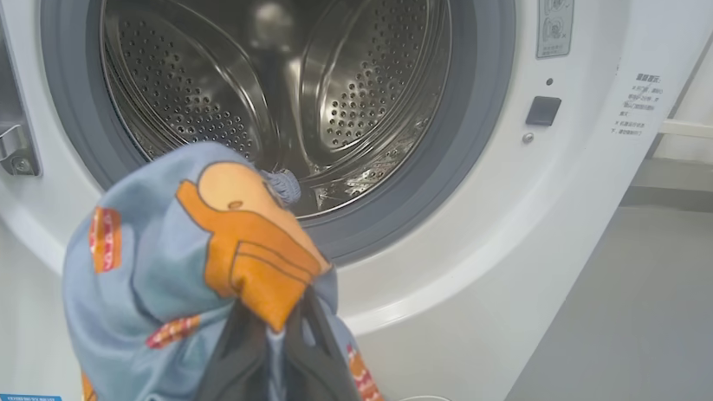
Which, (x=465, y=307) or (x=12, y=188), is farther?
(x=465, y=307)

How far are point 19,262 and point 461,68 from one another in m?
0.374

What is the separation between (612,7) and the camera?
29.8 centimetres

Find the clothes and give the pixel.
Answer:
(167, 275)

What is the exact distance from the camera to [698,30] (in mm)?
311

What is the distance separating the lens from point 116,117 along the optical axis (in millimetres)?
322

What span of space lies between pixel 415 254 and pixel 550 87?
167 millimetres

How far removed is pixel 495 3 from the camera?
29.8cm

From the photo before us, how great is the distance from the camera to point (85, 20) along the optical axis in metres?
0.259

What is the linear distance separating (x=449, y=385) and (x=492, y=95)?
30.4 cm

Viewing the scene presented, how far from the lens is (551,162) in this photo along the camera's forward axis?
0.359 m

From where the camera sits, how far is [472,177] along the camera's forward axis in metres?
0.364

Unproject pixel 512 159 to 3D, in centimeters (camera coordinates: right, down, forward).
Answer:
(12.1, -3.2, 36.0)

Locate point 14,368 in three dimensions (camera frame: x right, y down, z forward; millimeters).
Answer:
(-316, 157, 341)

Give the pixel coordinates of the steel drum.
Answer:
[375, 60]

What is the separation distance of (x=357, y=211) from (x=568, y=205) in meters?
0.169

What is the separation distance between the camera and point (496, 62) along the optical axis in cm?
32.1
